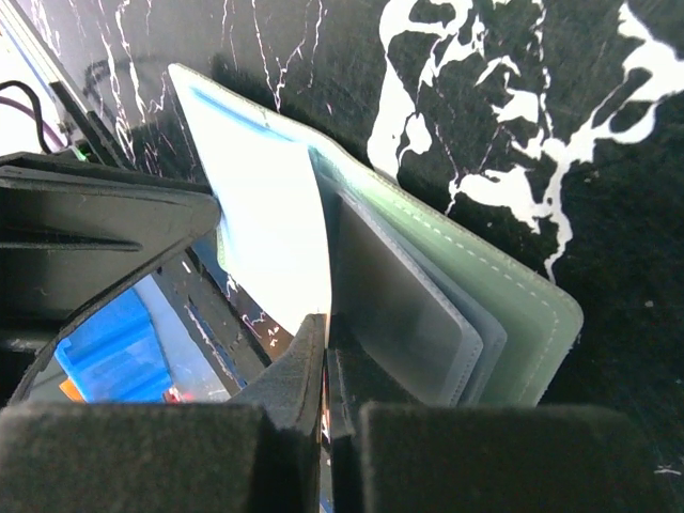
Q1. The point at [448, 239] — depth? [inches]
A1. 4.2 in

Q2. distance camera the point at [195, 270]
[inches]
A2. 12.8 in

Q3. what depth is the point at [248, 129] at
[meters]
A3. 0.152 m

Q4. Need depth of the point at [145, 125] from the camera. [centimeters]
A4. 25.4 cm

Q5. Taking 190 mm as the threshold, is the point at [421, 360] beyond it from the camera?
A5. No

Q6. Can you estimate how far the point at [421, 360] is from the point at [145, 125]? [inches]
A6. 8.1 in

